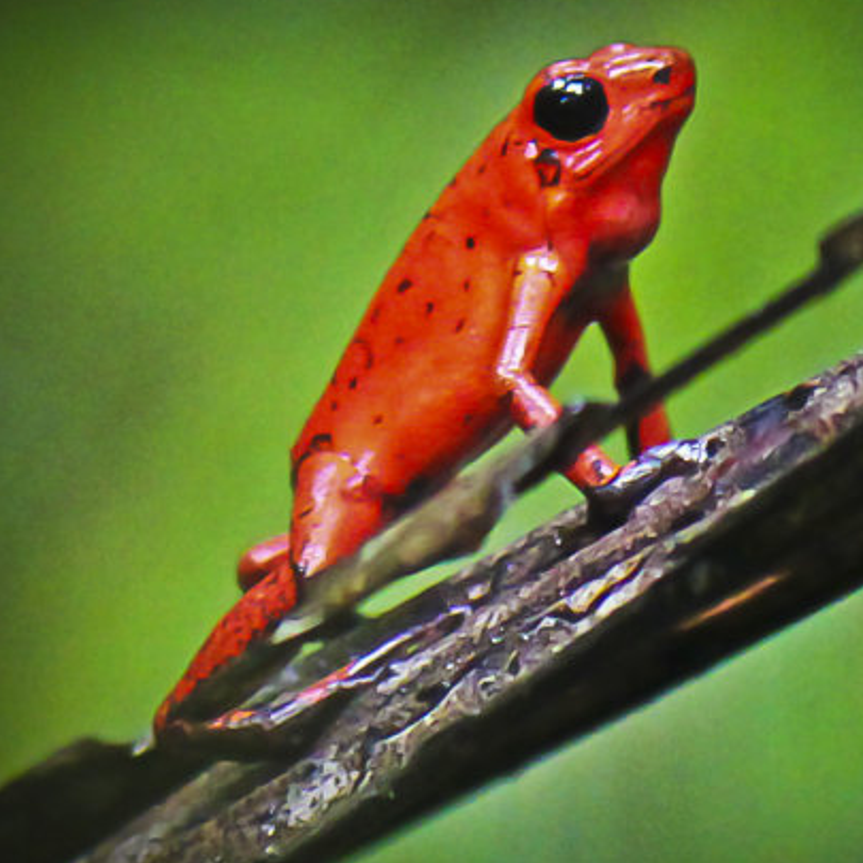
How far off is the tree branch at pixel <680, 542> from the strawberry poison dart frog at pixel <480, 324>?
0.9cm.

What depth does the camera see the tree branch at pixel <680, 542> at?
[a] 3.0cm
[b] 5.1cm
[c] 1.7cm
b

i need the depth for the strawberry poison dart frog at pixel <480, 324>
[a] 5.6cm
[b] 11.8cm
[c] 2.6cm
a

